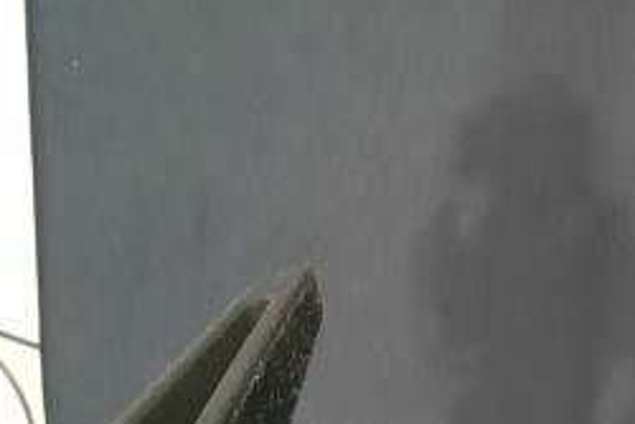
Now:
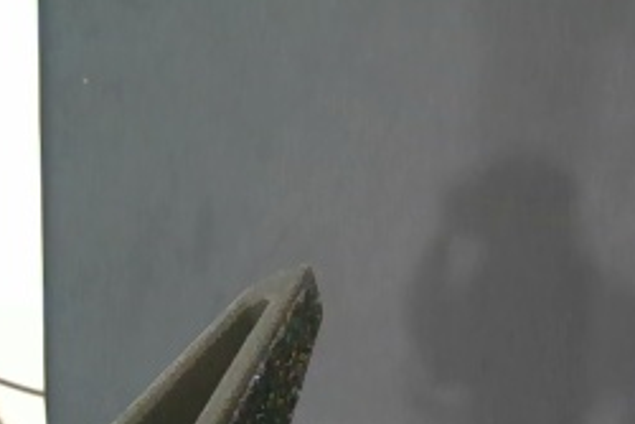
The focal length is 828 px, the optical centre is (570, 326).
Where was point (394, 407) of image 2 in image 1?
[397, 403]
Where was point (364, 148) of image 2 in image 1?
[366, 139]
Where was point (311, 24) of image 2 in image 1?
[310, 7]
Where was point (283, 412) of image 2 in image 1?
on the gripper
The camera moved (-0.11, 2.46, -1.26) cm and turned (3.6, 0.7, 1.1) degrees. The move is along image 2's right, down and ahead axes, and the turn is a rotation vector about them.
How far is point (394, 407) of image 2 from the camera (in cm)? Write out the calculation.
Same point in image 1: (397, 403)
Lens distortion: small
Corrected for the turn = (397, 403) rotated by (-3.6, -0.7, -1.1) degrees = (387, 460)
Shift in y = 460 - 407 = 53 px
Pixels from centre = 460 - 326 = 134 px
Depth = (focal length * move down - pixels from centre * move ahead) / shift = (828 * 2.46 - 134 * (-1.26)) / 53 = (2036.88 - (-168.84)) / 53 = 2205.72 / 53 = 41.6 cm
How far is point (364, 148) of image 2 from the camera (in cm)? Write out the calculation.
Same point in image 1: (366, 139)
Lens distortion: small
Corrected for the turn = (366, 139) rotated by (-3.6, -0.7, -1.1) degrees = (355, 196)
Shift in y = 196 - 148 = 48 px
Pixels from centre = 196 - 326 = -130 px
Depth = (focal length * move down - pixels from centre * move ahead) / shift = (828 * 2.46 - (-130) * (-1.26)) / 48 = (2036.88 - 163.8) / 48 = 1873.08 / 48 = 39.0 cm
